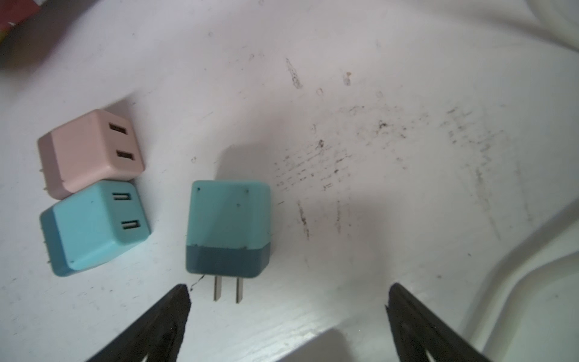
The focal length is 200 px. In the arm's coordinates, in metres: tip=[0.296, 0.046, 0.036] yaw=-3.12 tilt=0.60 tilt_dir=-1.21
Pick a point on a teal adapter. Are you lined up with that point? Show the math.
Teal adapter: pixel (230, 210)
Spot straight below the gripper: (296, 272)
Error right in the image ≈ -0.028 m
Error up in the image ≈ 0.036 m
Image right, in the arm's axes = (cos(yaw), sin(yaw)) = (cos(-3.12), sin(-3.12)) = (-1.000, -0.022)
Image up, in the arm's axes = (-sin(yaw), cos(yaw)) = (0.022, -1.000)
Move = error right · image right + error up · image up = -0.028 · (-1.000, -0.022) + 0.036 · (0.022, -1.000) = (0.029, -0.035) m
New position = tip + move = (0.296, 0.046) + (0.029, -0.035) = (0.325, 0.011) m
Distance to move = √(0.029² + (-0.035)²) = 0.045 m
Lined up (within 0.02 m)? 0.045 ≥ 0.02, so no
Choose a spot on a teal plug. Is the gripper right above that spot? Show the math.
Teal plug: pixel (93, 225)
Spot straight below the gripper: (296, 272)
Error right in the image ≈ -0.112 m
Error up in the image ≈ 0.027 m
Image right, in the arm's axes = (cos(yaw), sin(yaw)) = (cos(-3.12), sin(-3.12)) = (-1.000, -0.022)
Image up, in the arm's axes = (-sin(yaw), cos(yaw)) = (0.022, -1.000)
Move = error right · image right + error up · image up = -0.112 · (-1.000, -0.022) + 0.027 · (0.022, -1.000) = (0.113, -0.025) m
New position = tip + move = (0.296, 0.046) + (0.113, -0.025) = (0.409, 0.021) m
Distance to move = √(0.113² + (-0.025)²) = 0.116 m
Lined up (within 0.02 m)? 0.116 ≥ 0.02, so no
